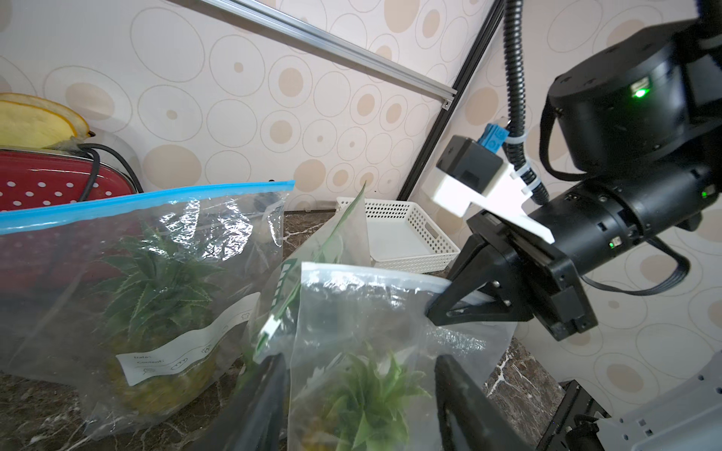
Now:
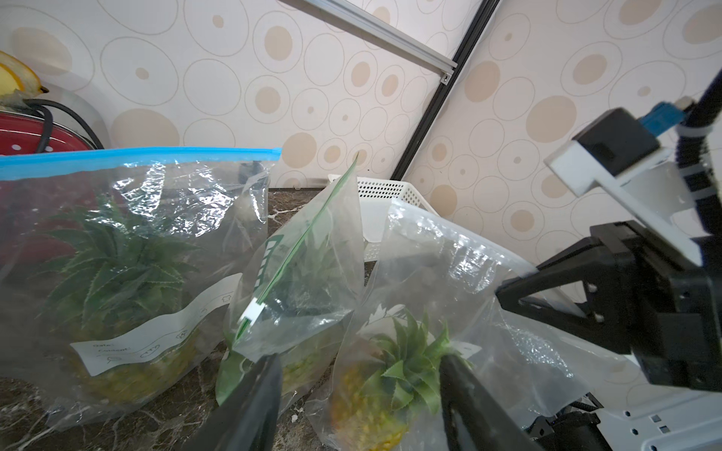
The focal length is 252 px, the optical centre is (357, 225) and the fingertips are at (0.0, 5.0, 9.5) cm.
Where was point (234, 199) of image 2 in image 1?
[255, 226]
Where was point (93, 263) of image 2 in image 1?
[140, 284]
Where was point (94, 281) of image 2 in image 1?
[140, 300]
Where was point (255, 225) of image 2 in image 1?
[272, 248]
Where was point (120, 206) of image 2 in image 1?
[161, 234]
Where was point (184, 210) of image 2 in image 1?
[214, 238]
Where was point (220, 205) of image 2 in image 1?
[244, 232]
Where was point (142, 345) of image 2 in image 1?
[173, 358]
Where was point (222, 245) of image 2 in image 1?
[244, 268]
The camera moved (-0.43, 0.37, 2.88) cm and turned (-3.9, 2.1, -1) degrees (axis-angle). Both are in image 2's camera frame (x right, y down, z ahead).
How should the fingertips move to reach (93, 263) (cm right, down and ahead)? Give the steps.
Match in image 1: (140, 284)
Lens distortion: small
Without the rotation = (140, 284) rotated by (3.9, -2.1, 1) degrees = (126, 264)
Disparity in x = 126 − 93 = 33 px
Pixels from centre = 126 − 357 = -231 px
Depth = (focal length × move right − pixels from centre × move ahead) ÷ disparity = (252 × (-0.43) − (-231) × 2.88) ÷ 33 = (-108.36 − (-665.28)) ÷ 33 = 556.92 ÷ 33 = 16.9 cm
Right of the camera = (x − centre x) × depth ÷ focal length = (93 − 357) × 16.9 ÷ 252 = -17.7 cm
Down from the camera = (y − centre y) × depth ÷ focal length = (263 − 225) × 16.9 ÷ 252 = 2.5 cm
Offset = (right, down, depth) − fingertips = (-17.7, 2.5, 16.9) − (0.0, 5.0, 9.5) = (-17.7, -2.5, 7.4) cm
Would closing now pinch that exact spot? no
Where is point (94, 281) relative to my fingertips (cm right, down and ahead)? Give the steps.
Match in image 1: (140, 300)
Lens distortion: small
Without the rotation = (140, 300) rotated by (3.9, -2.1, 1) degrees = (126, 280)
Disparity in x = 126 − 94 = 32 px
Pixels from centre = 126 − 357 = -231 px
Depth = (focal length × move right − pixels from centre × move ahead) ÷ disparity = (252 × (-0.43) − (-231) × 2.88) ÷ 32 = (-108.36 − (-665.28)) ÷ 32 = 556.92 ÷ 32 = 17.4 cm
Right of the camera ≈ -18.2 cm
Down from the camera ≈ 3.6 cm
Offset = (right, down, depth) − fingertips = (-18.2, 3.6, 17.4) − (0.0, 5.0, 9.5) = (-18.2, -1.4, 7.9) cm
Would closing now pinch that exact spot? no
